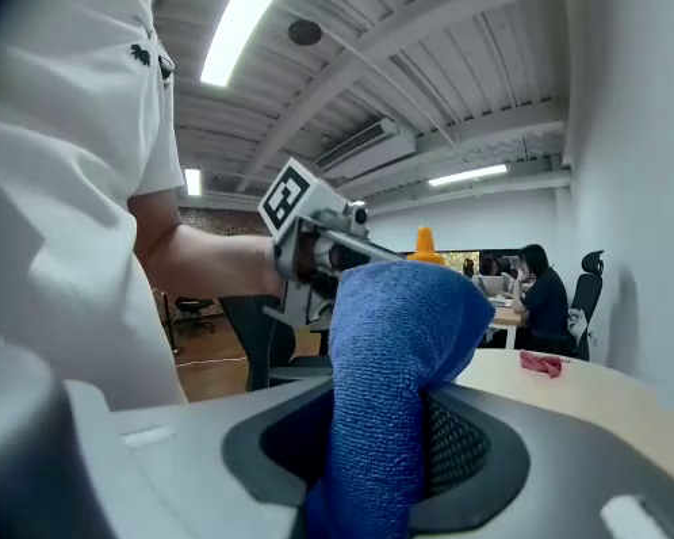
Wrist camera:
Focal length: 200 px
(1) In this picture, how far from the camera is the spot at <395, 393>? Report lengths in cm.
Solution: about 8 cm
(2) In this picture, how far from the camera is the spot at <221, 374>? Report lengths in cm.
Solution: about 216 cm
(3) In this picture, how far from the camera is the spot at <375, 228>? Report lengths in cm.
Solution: about 537 cm
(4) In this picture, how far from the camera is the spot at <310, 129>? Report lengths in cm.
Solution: about 252 cm
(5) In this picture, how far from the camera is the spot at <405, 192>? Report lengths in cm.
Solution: about 420 cm
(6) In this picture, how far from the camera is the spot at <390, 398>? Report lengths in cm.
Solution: about 8 cm
